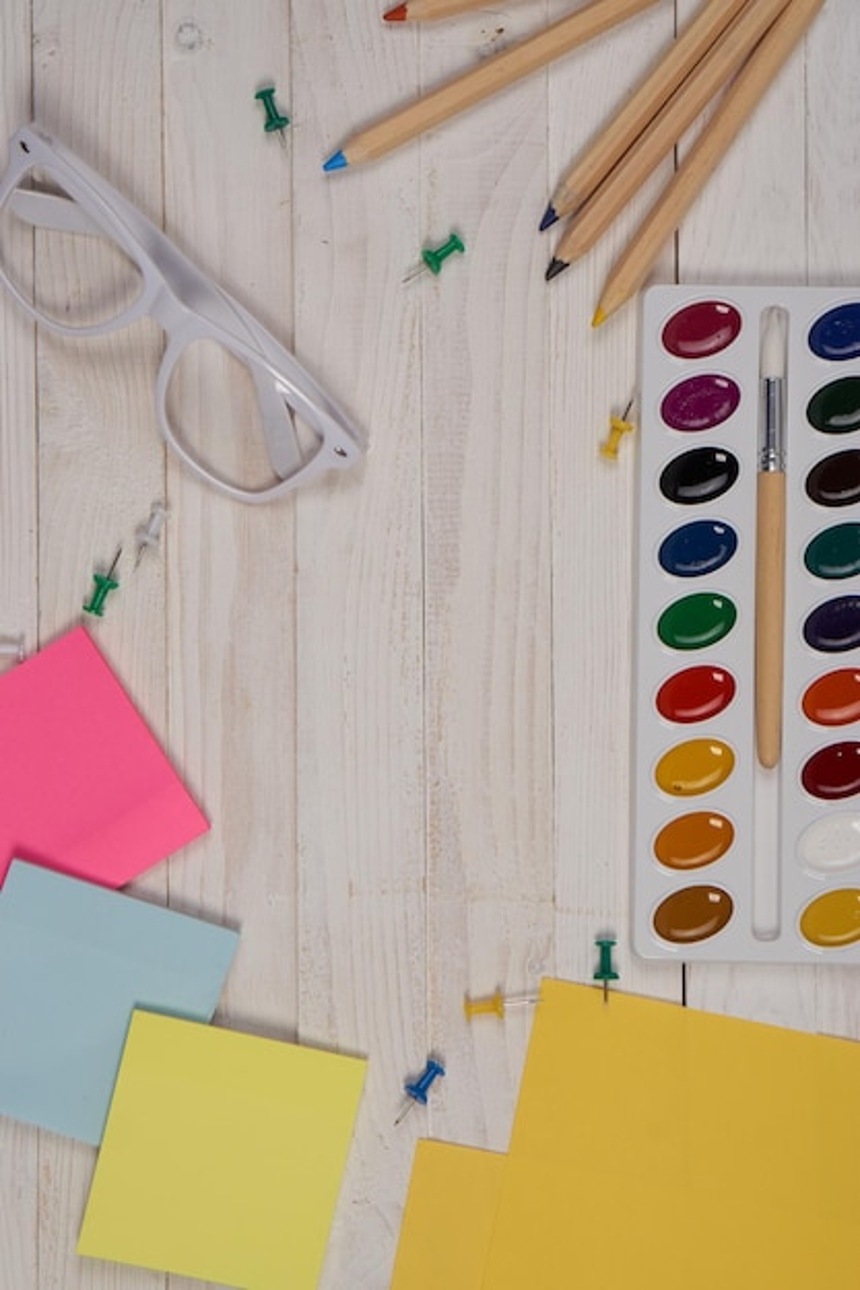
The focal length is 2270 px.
* **the yellow sticky note seen at 221,1155 width estimate:** 8.2 centimeters
* **distance camera to the yellow sticky note seen at 221,1155:** 71.0 centimeters
